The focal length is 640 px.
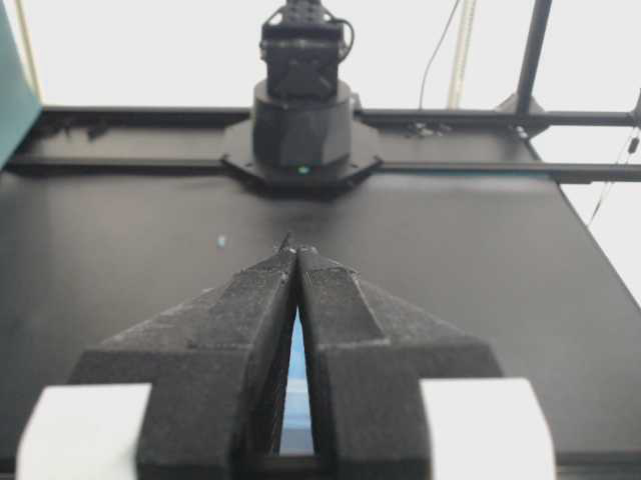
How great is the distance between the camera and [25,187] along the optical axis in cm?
76.9

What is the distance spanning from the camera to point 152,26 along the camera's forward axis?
4.447ft

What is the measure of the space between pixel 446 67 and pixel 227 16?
0.486 meters

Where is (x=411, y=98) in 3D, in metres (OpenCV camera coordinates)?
(0.231, -0.312, 1.444)

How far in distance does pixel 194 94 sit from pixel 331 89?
79.1 centimetres

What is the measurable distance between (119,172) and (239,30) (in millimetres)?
672

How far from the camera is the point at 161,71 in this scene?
1413mm

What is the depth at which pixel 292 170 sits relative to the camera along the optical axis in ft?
2.538

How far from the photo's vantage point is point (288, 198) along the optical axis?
757 mm

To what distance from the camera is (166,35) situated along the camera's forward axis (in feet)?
4.482

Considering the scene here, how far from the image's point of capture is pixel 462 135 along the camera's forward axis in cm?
92.0

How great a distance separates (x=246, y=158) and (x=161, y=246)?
0.622ft

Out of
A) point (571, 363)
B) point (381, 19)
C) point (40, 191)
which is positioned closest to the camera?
point (571, 363)

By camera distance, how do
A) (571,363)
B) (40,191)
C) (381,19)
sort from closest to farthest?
(571,363) → (40,191) → (381,19)

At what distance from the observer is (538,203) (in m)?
0.765

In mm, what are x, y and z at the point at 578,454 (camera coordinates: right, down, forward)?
(198, 161, 466)

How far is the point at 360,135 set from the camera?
865 millimetres

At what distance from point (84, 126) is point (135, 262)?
376 millimetres

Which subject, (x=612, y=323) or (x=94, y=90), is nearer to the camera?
(x=612, y=323)

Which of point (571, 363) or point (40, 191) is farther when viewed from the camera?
point (40, 191)

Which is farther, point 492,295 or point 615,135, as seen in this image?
point 615,135

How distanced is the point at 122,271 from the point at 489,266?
1.199ft

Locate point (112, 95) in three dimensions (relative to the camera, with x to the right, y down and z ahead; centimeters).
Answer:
(-44.5, -31.9, 144.3)
